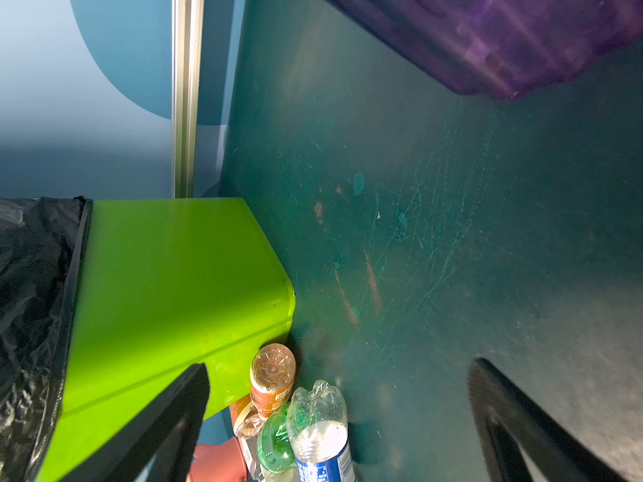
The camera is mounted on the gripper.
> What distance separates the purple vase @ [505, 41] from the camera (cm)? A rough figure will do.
8 centimeters.
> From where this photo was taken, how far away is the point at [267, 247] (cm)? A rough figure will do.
The point at [267, 247] sits about 40 centimeters away.
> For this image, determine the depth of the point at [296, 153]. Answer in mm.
The point at [296, 153] sits about 313 millimeters away.
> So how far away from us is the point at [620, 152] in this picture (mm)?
108 millimeters or so.
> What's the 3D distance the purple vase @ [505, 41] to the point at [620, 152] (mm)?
About 75 millimeters.
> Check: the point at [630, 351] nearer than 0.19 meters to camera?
yes
